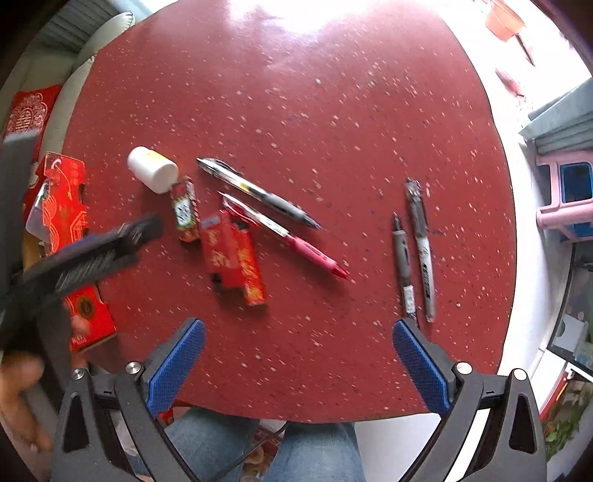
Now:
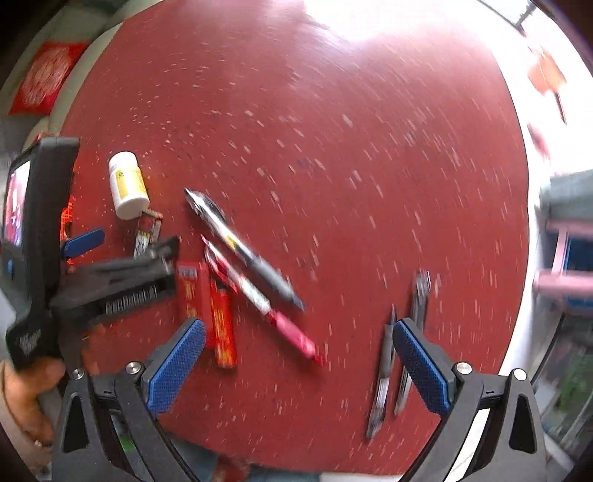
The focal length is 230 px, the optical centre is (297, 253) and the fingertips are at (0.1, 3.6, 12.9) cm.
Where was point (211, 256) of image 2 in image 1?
[229, 203]
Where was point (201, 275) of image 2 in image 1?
[223, 221]
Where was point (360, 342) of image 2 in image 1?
[375, 253]
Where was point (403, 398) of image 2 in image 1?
[431, 303]
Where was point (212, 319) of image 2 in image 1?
[237, 259]
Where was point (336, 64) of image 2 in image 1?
[300, 44]
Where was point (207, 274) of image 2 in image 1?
[228, 218]
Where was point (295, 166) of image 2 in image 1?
[286, 121]
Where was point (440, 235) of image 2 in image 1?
[418, 150]
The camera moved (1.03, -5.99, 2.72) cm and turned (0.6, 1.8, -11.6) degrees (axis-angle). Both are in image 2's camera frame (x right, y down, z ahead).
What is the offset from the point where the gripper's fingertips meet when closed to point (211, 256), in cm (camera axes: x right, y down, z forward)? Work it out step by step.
In image 1: (229, 203)
Lens distortion: small
Corrected for the turn = (229, 203) rotated by (-0.6, -1.8, 11.6) degrees = (233, 192)
Shift in y = 192 - 256 = -64 px
Pixels from centre = 192 - 253 = -61 px
Depth = (focal length * move down - pixels from centre * move ahead) / shift = (230 * (-5.99) - (-61) * 2.72) / (-64) = (-1377.7 - (-165.92)) / (-64) = -1211.78 / (-64) = 18.9 cm
Right of the camera: about -7.4 cm
Down from the camera: about 0.3 cm
Offset = (right, down, depth) - fingertips = (-7.4, 0.3, 18.9) - (0.1, 3.6, 12.9) = (-7.5, -3.3, 6.0) cm
Between the fingers? no
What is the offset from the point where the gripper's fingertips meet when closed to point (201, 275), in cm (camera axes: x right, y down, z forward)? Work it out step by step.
In image 1: (223, 221)
Lens distortion: small
Corrected for the turn = (223, 221) rotated by (-0.6, -1.8, 11.6) degrees = (223, 208)
Shift in y = 208 - 275 = -67 px
Pixels from centre = 208 - 253 = -45 px
Depth = (focal length * move down - pixels from centre * move ahead) / shift = (230 * (-5.99) - (-45) * 2.72) / (-67) = (-1377.7 - (-122.4)) / (-67) = -1255.3 / (-67) = 18.7 cm
Right of the camera: about -8.4 cm
Down from the camera: about 1.9 cm
Offset = (right, down, depth) - fingertips = (-8.4, 1.9, 18.7) - (0.1, 3.6, 12.9) = (-8.5, -1.7, 5.8) cm
Between the fingers? no
